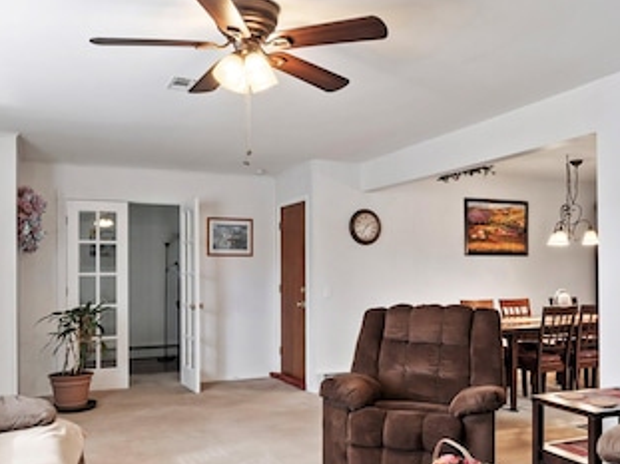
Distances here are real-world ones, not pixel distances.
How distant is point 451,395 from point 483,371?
0.23 metres

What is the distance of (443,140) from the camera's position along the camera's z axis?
5.11 m

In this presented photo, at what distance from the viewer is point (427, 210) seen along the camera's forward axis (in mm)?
6655

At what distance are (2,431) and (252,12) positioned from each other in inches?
85.9

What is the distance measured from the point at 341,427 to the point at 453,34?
6.91 feet

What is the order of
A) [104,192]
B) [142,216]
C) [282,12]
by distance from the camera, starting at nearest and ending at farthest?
[282,12] → [104,192] → [142,216]

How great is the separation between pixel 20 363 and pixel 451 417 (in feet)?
15.6

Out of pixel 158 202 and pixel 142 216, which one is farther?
pixel 142 216

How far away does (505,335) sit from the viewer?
5.22m

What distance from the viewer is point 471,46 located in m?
3.18

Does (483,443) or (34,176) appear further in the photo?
(34,176)

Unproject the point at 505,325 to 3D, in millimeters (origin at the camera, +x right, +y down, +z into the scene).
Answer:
(1809, 872, 5539)

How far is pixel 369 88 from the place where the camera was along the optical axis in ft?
12.9

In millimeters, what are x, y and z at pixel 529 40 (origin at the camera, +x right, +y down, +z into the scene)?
(1087, -933, 3096)

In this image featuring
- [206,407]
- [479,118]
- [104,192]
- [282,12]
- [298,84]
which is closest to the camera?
[282,12]

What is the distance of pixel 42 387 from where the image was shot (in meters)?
6.21

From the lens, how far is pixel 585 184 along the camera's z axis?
7158mm

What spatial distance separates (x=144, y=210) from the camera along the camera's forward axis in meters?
9.02

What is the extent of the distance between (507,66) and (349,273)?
3.13 meters

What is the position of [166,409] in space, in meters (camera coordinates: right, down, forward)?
(-1.27, 1.58, 5.36)

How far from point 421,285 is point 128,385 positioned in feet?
10.9

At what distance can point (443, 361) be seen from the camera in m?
3.56

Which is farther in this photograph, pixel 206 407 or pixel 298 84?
pixel 206 407
